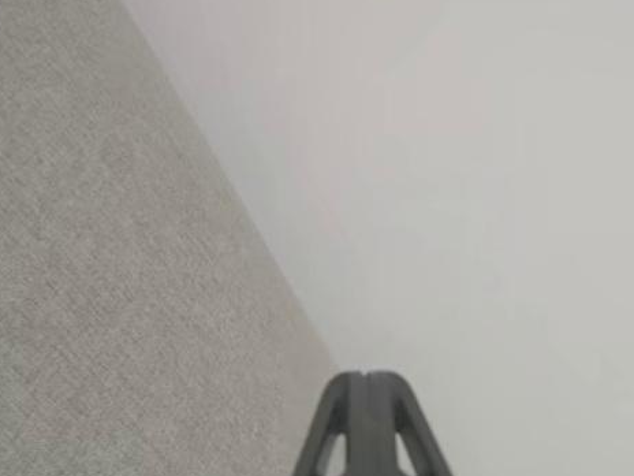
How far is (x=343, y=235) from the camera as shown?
0.639 m

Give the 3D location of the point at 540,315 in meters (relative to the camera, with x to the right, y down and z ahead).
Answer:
(0.218, 0.076, 0.643)

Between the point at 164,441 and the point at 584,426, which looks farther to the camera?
the point at 584,426

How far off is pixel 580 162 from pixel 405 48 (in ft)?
0.561

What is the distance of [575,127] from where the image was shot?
0.532 meters

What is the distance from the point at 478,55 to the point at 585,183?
14.3cm

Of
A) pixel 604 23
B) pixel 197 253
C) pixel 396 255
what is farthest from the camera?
pixel 396 255

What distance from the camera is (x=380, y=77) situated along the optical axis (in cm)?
55.1

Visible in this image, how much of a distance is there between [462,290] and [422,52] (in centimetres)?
23.4

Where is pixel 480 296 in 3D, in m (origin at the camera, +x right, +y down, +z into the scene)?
(0.158, 0.057, 0.646)

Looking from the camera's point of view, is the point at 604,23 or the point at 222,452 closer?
the point at 222,452

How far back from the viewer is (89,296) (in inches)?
9.77

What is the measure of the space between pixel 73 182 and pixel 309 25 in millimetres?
320

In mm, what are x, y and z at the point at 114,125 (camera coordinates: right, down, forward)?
(-92, -50, 313)

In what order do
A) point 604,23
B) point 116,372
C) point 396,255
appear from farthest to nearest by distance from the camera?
point 396,255, point 604,23, point 116,372

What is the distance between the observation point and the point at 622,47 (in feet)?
1.610

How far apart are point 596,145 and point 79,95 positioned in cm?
40.4

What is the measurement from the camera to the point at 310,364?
0.422 meters

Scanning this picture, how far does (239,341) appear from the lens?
0.340 meters

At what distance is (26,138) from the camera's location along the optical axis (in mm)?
251

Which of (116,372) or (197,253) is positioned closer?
(116,372)

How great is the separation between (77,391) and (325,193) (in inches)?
16.27

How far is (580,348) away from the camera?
0.652m
